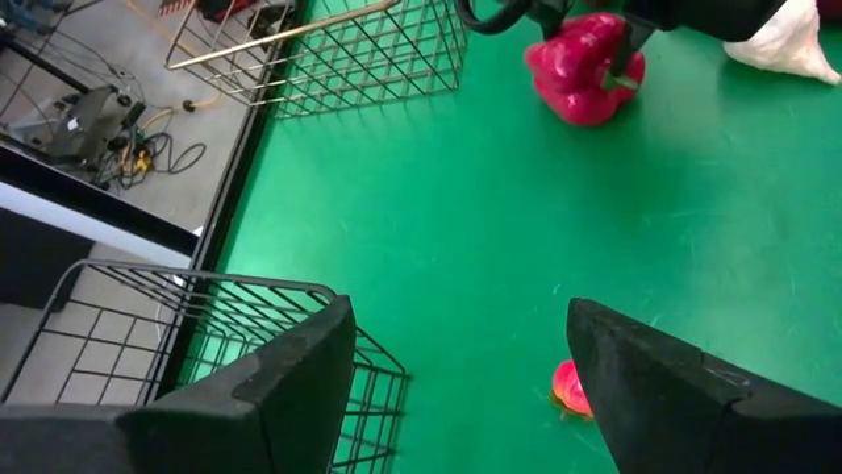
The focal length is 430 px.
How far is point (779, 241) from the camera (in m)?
0.241
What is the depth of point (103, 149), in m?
2.707
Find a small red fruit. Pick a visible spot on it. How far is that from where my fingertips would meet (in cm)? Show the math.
Where the fingertips would meet: at (464, 315), depth ≈ 11.0 cm
Small red fruit: at (569, 387), depth ≈ 23.6 cm
Forward = object depth - fingertip depth = 23.6 - 11.0 = 12.6 cm
Right of the fingertips ≈ 7.0 cm
Down from the fingertips ≈ 6.2 cm
Straight-line distance = √(forward² + right² + down²) = √(12.6² + 7.0² + 6.2²) = 15.7 cm
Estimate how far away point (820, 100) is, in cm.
26.0
